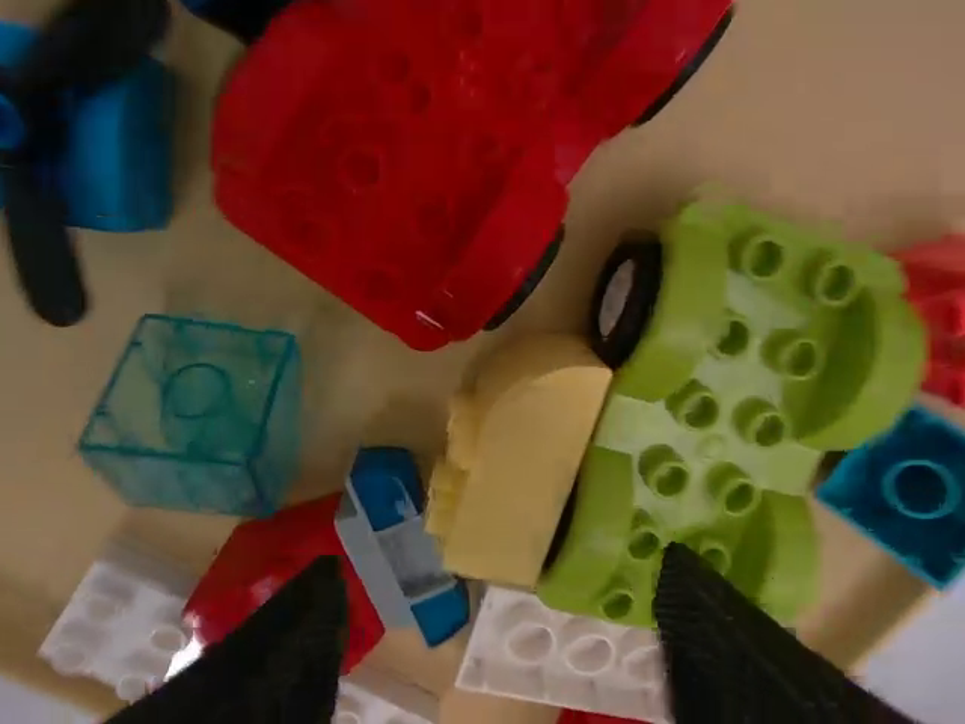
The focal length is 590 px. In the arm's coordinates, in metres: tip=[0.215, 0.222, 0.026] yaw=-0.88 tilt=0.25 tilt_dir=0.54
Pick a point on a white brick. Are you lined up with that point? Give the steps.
White brick: at (560, 652)
Spot straight below the gripper: (493, 516)
Gap right in the picture ≈ 0.017 m
Gap up in the picture ≈ -0.045 m
Picture right, in the arm's axes = (cos(yaw), sin(yaw)) = (cos(-0.88), sin(-0.88)) = (0.637, -0.771)
Picture up, in the arm's axes = (-sin(yaw), cos(yaw)) = (0.771, 0.637)
Move = gap right × picture right + gap up × picture up = 0.017 × (0.637, -0.771) + (-0.045) × (0.771, 0.637) = (-0.024, -0.042) m
Target = tip + move = (0.215, 0.222) + (-0.024, -0.042) = (0.191, 0.180) m
Distance to move = √((-0.024)² + (-0.042)²) = 0.048 m
Lined up (within 0.02 m)? 0.048 ≥ 0.02, so no
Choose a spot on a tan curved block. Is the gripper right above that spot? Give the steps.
Tan curved block: at (531, 462)
Spot straight below the gripper: (493, 516)
Gap right in the picture ≈ 0.007 m
Gap up in the picture ≈ 0.012 m
Picture right, in the arm's axes = (cos(yaw), sin(yaw)) = (cos(-0.88), sin(-0.88)) = (0.637, -0.771)
Picture up, in the arm's axes = (-sin(yaw), cos(yaw)) = (0.771, 0.637)
Move = gap right × picture right + gap up × picture up = 0.007 × (0.637, -0.771) + 0.012 × (0.771, 0.637) = (0.014, 0.002) m
Target = tip + move = (0.215, 0.222) + (0.014, 0.002) = (0.229, 0.224) m
Distance to move = √(0.014² + 0.002²) = 0.014 m
Lined up (within 0.02 m)? 0.014 < 0.02, so yes
